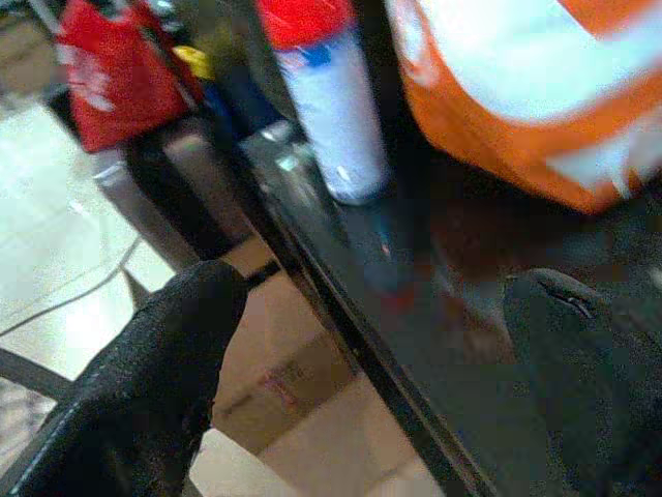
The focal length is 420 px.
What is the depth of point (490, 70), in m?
0.254
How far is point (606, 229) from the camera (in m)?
0.305
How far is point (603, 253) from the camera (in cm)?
29.4
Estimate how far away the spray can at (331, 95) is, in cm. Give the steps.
Actual size: about 6.6 cm
Edges: (294, 105), (370, 86)
Size in pixels = sqrt((370 - 294)^2 + (105 - 86)^2) = 78 px
Depth = focal length * actual size / size in pixels = 420 * 6.6 / 78 = 35.5 cm
